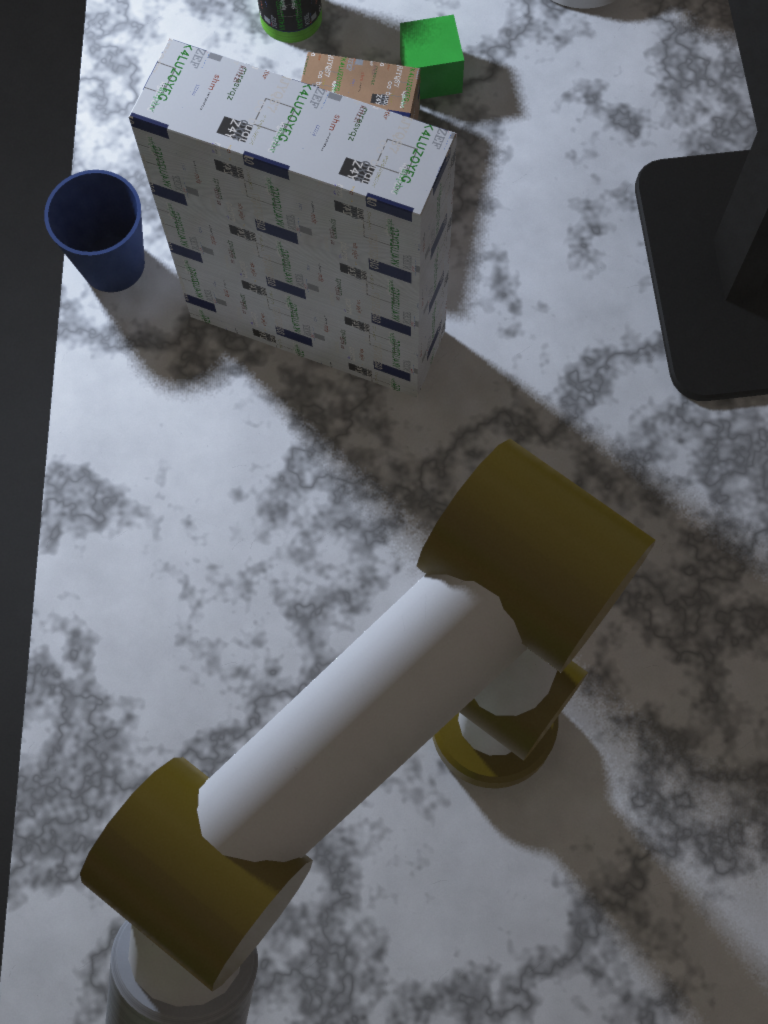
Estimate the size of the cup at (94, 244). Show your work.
Actual span ≈ 9.9 cm
Opposite edges: (89, 170), (98, 289)
Span in pixels = sqrt((98 - 89)^2 + (289 - 170)^2) = 119 px
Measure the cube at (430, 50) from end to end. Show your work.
Actual span ≈ 6.4 cm
Opposite edges: (425, 19), (438, 96)
Span in pixels = sqrt((438 - 425)^2 + (96 - 19)^2) = 78 px
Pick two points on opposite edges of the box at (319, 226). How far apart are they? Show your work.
Actual span ≈ 23.0 cm
Opposite edges: (144, 168), (448, 269)
Span in pixels = sqrt((448 - 144)^2 + (269 - 168)^2) = 320 px
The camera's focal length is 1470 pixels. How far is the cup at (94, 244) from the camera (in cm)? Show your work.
Distance from the camera = focal length * actual span / span in pixels = 1470 * 9.9 / 119 = 122.3 cm
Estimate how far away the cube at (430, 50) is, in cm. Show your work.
Distance from the camera = focal length * actual span / span in pixels = 1470 * 6.4 / 78 = 120.6 cm
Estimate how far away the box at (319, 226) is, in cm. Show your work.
Distance from the camera = focal length * actual span / span in pixels = 1470 * 23.0 / 320 = 105.7 cm
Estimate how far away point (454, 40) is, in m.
1.24
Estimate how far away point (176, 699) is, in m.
1.11
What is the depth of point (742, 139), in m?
1.26
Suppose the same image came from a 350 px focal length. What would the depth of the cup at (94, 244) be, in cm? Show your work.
Distance from the camera = focal length * actual span / span in pixels = 350 * 9.9 / 119 = 29.1 cm
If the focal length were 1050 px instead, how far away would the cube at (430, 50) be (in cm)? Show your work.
Distance from the camera = focal length * actual span / span in pixels = 1050 * 6.4 / 78 = 86.2 cm
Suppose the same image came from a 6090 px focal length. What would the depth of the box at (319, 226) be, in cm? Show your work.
Distance from the camera = focal length * actual span / span in pixels = 6090 * 23.0 / 320 = 437.7 cm
